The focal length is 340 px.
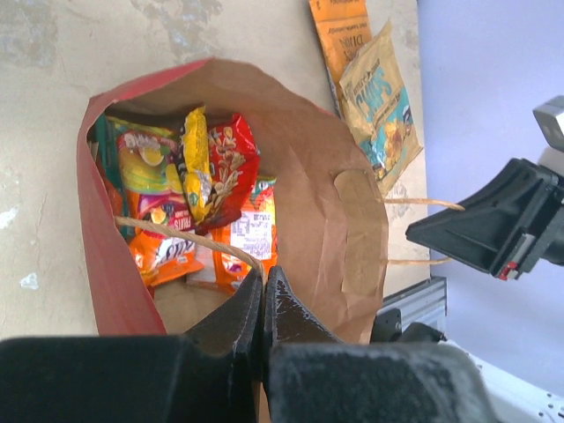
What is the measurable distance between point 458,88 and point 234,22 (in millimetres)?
541

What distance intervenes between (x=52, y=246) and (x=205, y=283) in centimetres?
17.4

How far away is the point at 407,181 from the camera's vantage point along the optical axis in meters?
0.77

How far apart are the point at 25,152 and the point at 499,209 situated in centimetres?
46.9

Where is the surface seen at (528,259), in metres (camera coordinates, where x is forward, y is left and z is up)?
(0.294, -0.209, -0.039)

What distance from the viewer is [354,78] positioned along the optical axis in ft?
1.86

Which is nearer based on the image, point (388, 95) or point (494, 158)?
point (388, 95)

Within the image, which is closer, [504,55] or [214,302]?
[214,302]

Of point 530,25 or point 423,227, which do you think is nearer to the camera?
point 423,227

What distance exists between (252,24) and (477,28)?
20.46 inches

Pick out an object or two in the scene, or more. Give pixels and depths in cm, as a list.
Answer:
- yellow packet (196,168): 34.7 cm
- red packet (233,162): 37.8 cm

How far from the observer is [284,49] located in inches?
21.72

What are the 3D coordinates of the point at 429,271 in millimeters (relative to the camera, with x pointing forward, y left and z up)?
(834, -350, -140)

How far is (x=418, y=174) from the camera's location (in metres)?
0.79

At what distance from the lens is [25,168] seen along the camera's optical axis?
0.36 metres

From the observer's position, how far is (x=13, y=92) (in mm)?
348

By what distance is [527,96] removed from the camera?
0.67m

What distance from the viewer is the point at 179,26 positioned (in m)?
0.45
